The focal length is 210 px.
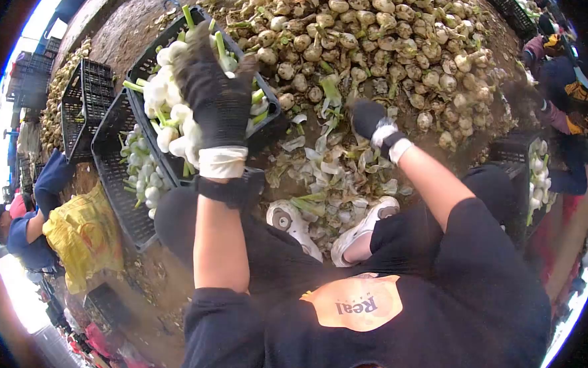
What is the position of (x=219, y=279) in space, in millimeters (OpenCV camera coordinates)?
(-97, 126, 236)

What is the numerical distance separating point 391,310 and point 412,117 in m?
0.595

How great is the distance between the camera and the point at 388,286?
0.224 metres

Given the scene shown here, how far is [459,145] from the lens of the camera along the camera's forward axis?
537 millimetres

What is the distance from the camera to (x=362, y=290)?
0.796ft

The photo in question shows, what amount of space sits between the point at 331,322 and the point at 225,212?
0.180 m

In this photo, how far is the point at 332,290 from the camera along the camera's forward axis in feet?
0.830

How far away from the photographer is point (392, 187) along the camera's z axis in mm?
603

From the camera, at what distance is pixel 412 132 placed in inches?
23.04

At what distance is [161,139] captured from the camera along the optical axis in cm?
38.8

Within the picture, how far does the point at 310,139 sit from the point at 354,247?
0.346 m

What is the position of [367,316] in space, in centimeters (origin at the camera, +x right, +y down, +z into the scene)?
(9.2, 16.7, 20.5)

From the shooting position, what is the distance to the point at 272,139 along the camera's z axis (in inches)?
24.10

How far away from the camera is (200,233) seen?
0.233 meters

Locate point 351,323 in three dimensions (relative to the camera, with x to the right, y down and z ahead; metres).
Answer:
(0.068, 0.166, 0.194)
